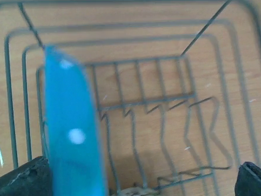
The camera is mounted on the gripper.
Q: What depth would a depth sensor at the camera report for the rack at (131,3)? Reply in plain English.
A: The distance from the camera to the rack at (131,3) is 33.9 centimeters.
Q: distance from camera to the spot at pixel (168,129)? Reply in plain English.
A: The estimated depth of the spot at pixel (168,129) from the camera is 31.5 centimeters.
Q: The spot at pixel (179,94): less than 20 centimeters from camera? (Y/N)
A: N
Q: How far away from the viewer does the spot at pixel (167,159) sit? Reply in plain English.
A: Seen from the camera, the spot at pixel (167,159) lies at a depth of 30.8 centimeters.
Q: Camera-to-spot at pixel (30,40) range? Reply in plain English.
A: From where the picture was taken, the spot at pixel (30,40) is about 30.4 centimeters away.
